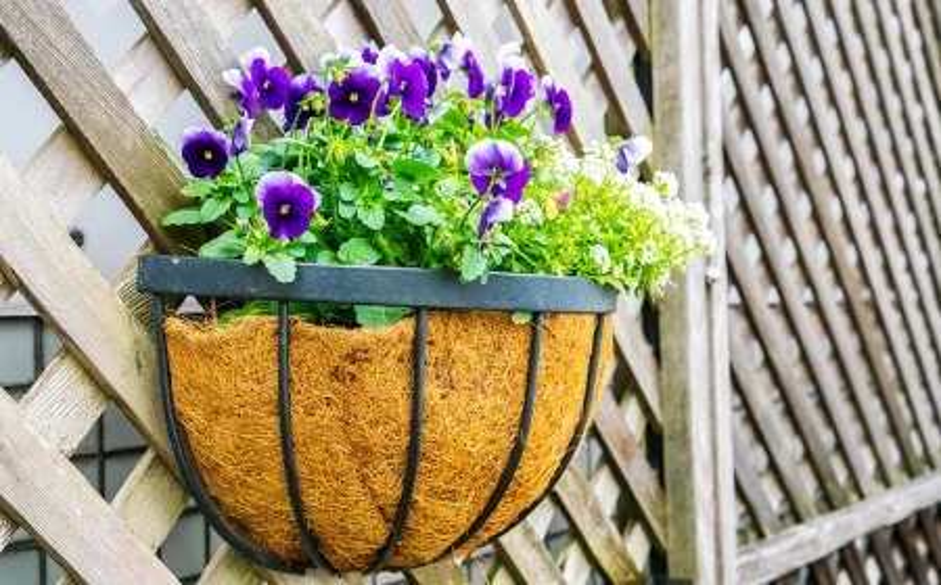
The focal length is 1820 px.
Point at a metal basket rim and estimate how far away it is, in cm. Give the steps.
Pixel: (373, 285)
Endpoints: (139, 272), (615, 297)
Apparent span = √((615 - 139)² + (297 - 272)²) = 477 px
True span ≈ 34.3 cm
Depth = focal length · true span / apparent span = 1820 · 34.3 / 477 = 130.9 cm
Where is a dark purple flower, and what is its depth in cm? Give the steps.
Pixel: (285, 203)
Endpoints: (272, 172), (297, 237)
Apparent span = √((297 - 272)² + (237 - 172)²) = 70 px
True span ≈ 4.8 cm
Depth = focal length · true span / apparent span = 1820 · 4.8 / 70 = 124.8 cm
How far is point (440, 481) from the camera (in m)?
1.360
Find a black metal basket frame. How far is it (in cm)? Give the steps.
Pixel: (369, 293)
Endpoints: (159, 377), (599, 352)
Apparent span = √((599 - 159)² + (377 - 352)²) = 441 px
True span ≈ 31.6 cm
Depth = focal length · true span / apparent span = 1820 · 31.6 / 441 = 130.4 cm
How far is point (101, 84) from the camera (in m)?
1.378
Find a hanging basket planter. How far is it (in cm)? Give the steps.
Pixel: (377, 406)
Endpoints: (168, 418), (599, 389)
Apparent span = √((599 - 168)² + (418 - 389)²) = 432 px
True span ≈ 31.7 cm
Depth = focal length · true span / apparent span = 1820 · 31.7 / 432 = 133.6 cm
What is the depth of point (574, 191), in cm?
145.0
